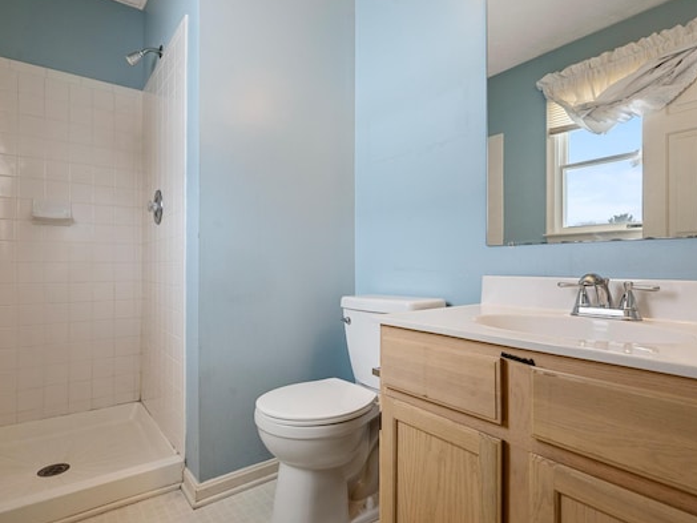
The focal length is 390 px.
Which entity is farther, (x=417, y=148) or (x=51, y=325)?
(x=51, y=325)

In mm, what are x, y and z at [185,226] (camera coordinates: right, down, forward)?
(-686, -144, 1584)

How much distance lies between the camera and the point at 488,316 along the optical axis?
43.5 inches

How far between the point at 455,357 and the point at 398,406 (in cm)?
24

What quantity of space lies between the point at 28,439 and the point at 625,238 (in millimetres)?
2669

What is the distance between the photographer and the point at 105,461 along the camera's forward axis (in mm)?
1682

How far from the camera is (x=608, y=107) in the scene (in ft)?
3.76

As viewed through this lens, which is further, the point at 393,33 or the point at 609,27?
the point at 393,33

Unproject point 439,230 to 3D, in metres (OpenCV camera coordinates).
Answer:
(0.36, -0.12, 1.57)

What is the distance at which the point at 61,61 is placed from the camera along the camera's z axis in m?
2.06

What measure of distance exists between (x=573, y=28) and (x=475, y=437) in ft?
4.07

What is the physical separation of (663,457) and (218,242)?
1427mm

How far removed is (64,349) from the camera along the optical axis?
2028 mm

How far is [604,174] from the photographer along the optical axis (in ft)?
3.77

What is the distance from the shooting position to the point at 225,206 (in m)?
1.56

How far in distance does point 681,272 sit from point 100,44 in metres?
2.86

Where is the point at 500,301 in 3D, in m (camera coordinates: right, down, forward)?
(0.51, 0.14, 1.32)

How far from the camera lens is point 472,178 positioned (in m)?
1.46

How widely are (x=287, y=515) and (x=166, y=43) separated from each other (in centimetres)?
213

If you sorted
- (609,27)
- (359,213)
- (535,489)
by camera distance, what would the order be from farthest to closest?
1. (359,213)
2. (609,27)
3. (535,489)

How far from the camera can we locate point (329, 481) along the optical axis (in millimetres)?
1327

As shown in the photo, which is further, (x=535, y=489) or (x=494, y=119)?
(x=494, y=119)

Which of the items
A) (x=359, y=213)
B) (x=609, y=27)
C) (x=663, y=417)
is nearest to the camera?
(x=663, y=417)
